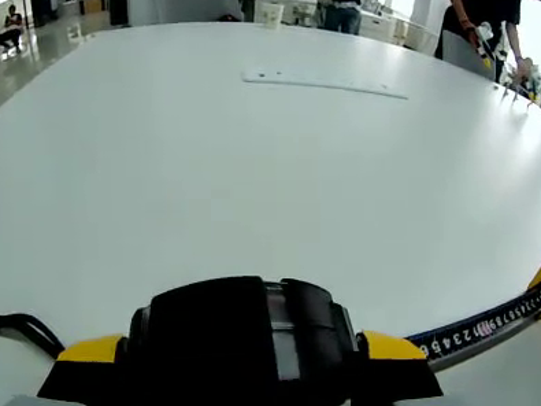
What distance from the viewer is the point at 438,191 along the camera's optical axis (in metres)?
0.278

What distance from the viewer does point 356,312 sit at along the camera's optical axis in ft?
0.564

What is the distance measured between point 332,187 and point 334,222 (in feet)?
0.143

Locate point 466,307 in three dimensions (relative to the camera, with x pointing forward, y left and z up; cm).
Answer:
(17.7, -15.4, -8.1)

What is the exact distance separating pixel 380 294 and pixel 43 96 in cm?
56.5

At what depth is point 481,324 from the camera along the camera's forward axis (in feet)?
0.515

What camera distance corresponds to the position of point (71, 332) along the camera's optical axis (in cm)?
13.2

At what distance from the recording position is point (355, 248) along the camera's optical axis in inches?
8.26

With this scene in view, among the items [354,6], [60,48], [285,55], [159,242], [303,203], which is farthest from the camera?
[60,48]

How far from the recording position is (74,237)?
0.183 metres

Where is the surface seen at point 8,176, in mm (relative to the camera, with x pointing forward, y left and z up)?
(220, 286, 30)

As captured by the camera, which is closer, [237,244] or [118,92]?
[237,244]

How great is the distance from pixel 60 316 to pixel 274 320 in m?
0.153

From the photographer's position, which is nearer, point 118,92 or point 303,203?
point 303,203

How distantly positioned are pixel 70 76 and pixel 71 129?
0.264 m

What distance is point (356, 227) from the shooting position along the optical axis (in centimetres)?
22.5

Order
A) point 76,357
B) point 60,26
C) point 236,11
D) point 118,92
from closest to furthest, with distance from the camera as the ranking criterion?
point 76,357, point 118,92, point 236,11, point 60,26

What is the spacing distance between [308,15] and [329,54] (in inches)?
106.69

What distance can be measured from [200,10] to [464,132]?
3.570 feet

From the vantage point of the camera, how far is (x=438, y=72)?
777 millimetres

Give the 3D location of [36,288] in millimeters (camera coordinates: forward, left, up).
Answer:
(146, 162, -61)

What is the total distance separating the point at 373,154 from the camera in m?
0.309

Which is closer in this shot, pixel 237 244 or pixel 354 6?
pixel 237 244
